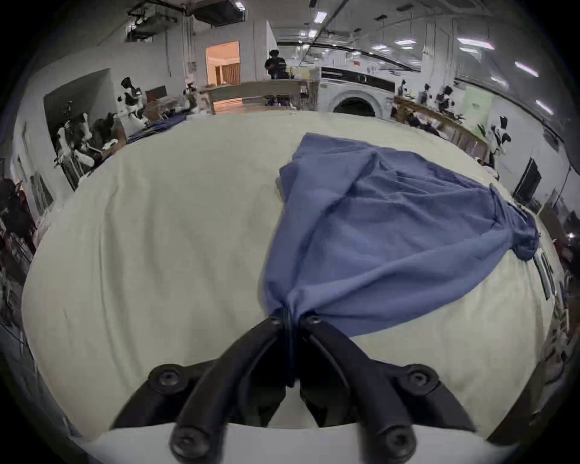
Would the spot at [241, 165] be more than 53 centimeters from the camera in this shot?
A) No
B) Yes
A
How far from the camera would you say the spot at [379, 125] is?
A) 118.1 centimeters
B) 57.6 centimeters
B
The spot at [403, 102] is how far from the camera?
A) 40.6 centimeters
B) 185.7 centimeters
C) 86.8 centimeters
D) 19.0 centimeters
C
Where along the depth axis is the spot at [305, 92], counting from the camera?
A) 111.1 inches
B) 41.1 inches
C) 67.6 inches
B
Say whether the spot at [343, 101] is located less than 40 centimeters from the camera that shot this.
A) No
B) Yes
A
